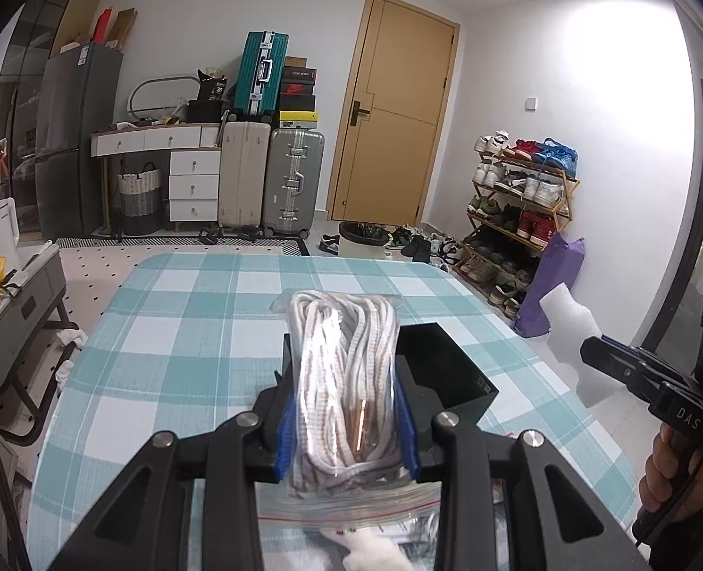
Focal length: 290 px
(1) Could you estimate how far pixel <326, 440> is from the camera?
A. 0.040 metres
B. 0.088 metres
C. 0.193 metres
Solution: B
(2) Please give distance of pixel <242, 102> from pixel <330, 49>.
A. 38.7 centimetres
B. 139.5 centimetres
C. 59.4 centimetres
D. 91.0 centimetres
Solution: D
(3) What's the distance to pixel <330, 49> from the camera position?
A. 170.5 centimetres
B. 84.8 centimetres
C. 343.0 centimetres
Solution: A
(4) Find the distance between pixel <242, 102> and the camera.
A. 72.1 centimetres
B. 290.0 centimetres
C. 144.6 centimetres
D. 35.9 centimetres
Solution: C
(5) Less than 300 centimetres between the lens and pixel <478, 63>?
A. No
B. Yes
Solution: B
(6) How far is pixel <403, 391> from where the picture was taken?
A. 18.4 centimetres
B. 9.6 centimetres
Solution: B
